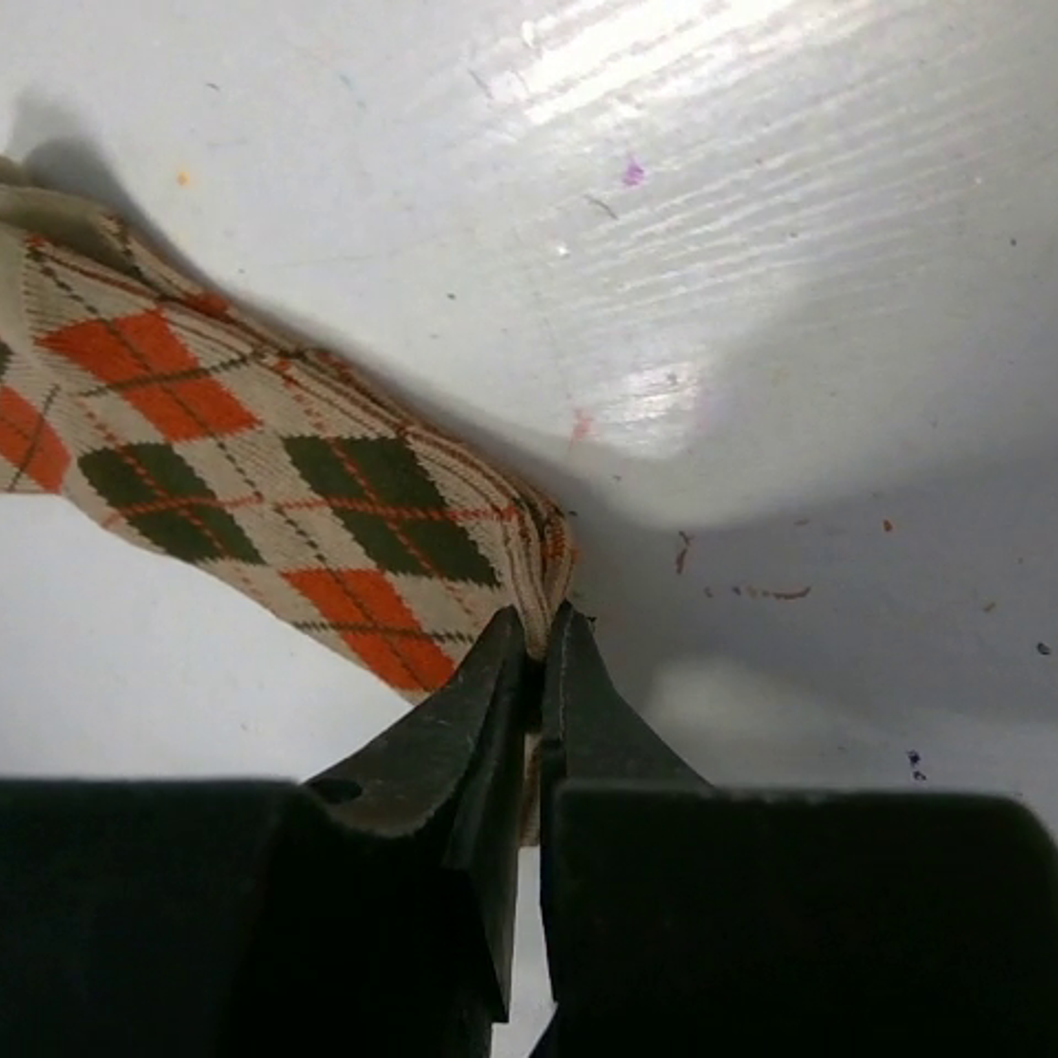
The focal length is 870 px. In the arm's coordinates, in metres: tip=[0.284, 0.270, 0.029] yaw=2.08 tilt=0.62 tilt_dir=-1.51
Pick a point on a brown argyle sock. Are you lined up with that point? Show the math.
Brown argyle sock: at (34, 353)
Going straight down, the gripper lands at: (593, 581)
Error right in the picture ≈ -0.135 m
Error up in the picture ≈ 0.021 m
Picture right, in the arm's axes = (cos(yaw), sin(yaw)) = (cos(2.08), sin(2.08)) = (-0.487, 0.873)
Picture up, in the arm's axes = (-sin(yaw), cos(yaw)) = (-0.873, -0.487)
Move = error right · picture right + error up · picture up = -0.135 · (-0.487, 0.873) + 0.021 · (-0.873, -0.487) = (0.047, -0.128) m
New position = tip + move = (0.284, 0.270) + (0.047, -0.128) = (0.331, 0.142) m
Distance to move = √(0.047² + (-0.128)²) = 0.136 m
Lined up (within 0.02 m)? 0.136 ≥ 0.02, so no
